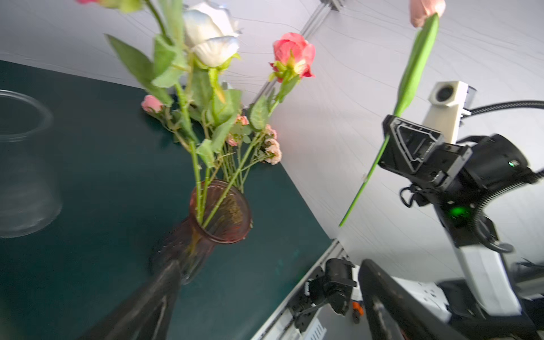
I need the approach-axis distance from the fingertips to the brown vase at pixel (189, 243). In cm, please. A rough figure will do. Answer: The fingertips would come level with the brown vase at pixel (189, 243) after a forward move of 15 cm.
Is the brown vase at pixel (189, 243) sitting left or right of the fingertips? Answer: Measured against the claw, the brown vase at pixel (189, 243) lies left.
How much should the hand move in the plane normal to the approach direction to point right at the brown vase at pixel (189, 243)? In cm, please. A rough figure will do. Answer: In the gripper frame, pointing the fingers straight at the brown vase at pixel (189, 243) calls for a shift of 12 cm to the left and 14 cm down.
